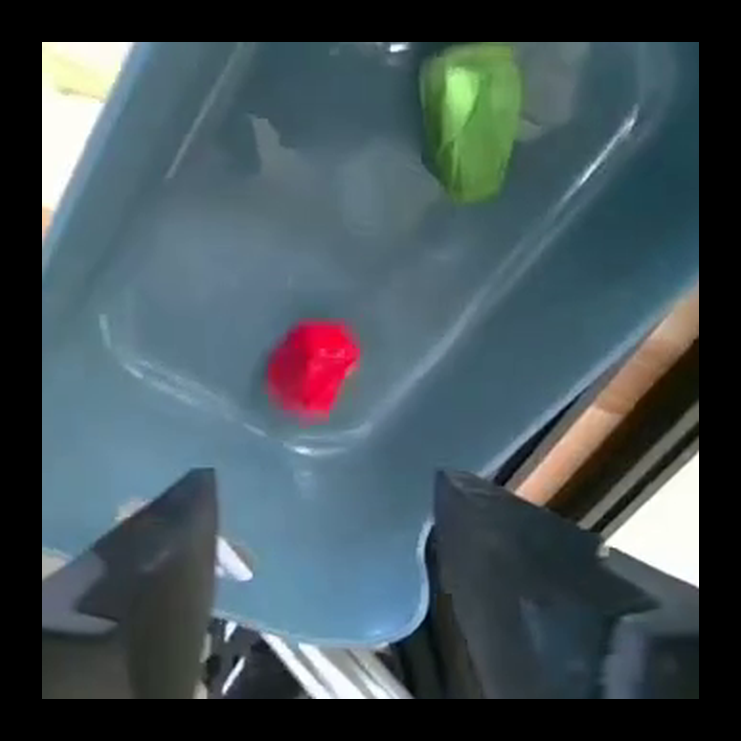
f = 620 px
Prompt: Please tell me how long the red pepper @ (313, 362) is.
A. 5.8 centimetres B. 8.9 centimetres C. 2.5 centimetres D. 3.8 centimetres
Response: D.

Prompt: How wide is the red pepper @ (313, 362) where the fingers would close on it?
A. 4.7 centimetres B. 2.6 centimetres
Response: B.

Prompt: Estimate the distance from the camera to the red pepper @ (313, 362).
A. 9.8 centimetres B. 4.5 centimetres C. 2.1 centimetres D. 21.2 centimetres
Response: D.

